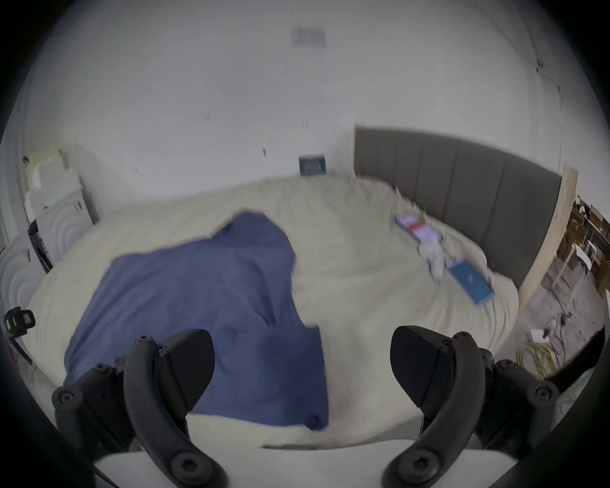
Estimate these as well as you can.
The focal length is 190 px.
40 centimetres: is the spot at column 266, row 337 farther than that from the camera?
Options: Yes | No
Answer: No
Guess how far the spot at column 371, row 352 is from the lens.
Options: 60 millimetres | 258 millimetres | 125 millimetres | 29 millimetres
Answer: 258 millimetres
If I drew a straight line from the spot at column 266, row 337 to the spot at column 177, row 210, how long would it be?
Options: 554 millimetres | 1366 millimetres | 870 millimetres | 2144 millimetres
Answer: 870 millimetres
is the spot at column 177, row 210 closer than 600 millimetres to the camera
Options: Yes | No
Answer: No
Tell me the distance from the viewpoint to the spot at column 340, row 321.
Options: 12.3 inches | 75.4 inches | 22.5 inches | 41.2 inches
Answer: 12.3 inches
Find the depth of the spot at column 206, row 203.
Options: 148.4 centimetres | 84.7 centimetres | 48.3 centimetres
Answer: 84.7 centimetres
